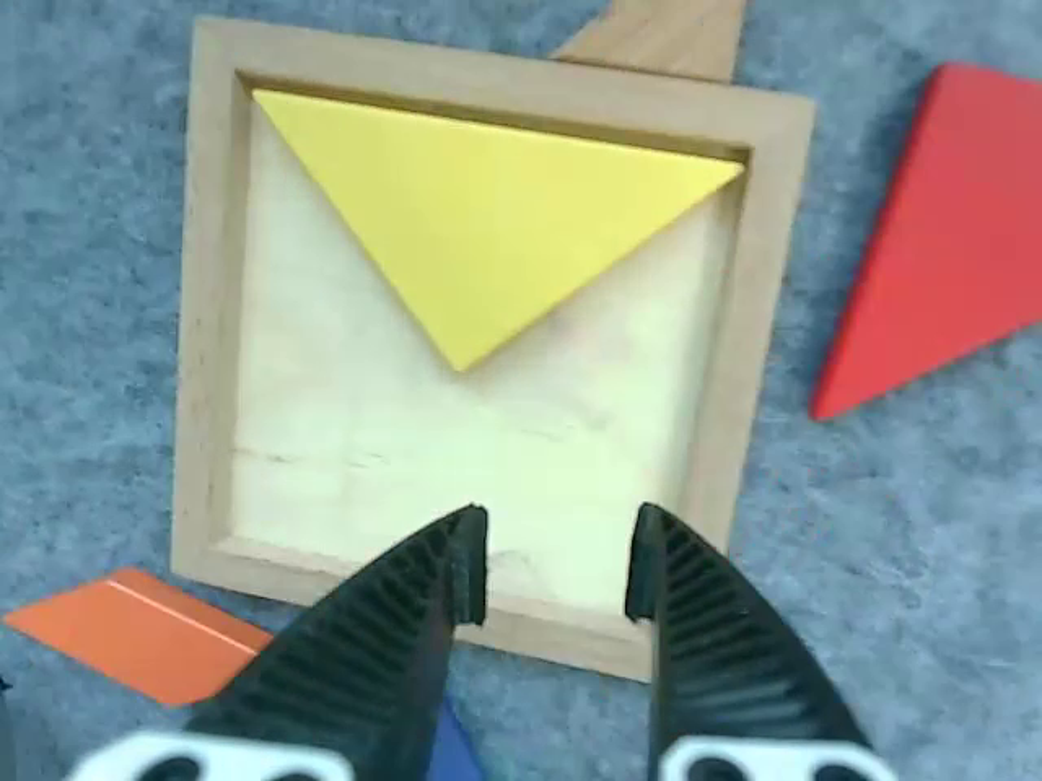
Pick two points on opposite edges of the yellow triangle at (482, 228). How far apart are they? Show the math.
Physical size ≈ 4.8 cm
Endpoints: (461, 370), (498, 126)
Size in the image = √((498 - 461)² + (370 - 126)²) = 247 px
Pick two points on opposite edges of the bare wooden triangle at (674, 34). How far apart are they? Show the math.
Physical size ≈ 2.7 cm
Endpoints: (587, 25), (737, 41)
Size in the image = √((737 - 587)² + (41 - 25)²) = 151 px
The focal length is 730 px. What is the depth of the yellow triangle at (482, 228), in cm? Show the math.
Distance = focal length × physical size / size in the image = 730 × 4.8 / 247 = 14.2 cm
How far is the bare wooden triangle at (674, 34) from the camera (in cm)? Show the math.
Distance = focal length × physical size / size in the image = 730 × 2.7 / 151 = 13.1 cm
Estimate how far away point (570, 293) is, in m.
0.144
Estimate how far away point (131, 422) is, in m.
0.173
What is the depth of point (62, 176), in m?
0.164
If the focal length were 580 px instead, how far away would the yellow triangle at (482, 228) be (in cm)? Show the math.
Distance = focal length × physical size / size in the image = 580 × 4.8 / 247 = 11.3 cm
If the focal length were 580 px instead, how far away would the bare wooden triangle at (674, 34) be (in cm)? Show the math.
Distance = focal length × physical size / size in the image = 580 × 2.7 / 151 = 10.4 cm
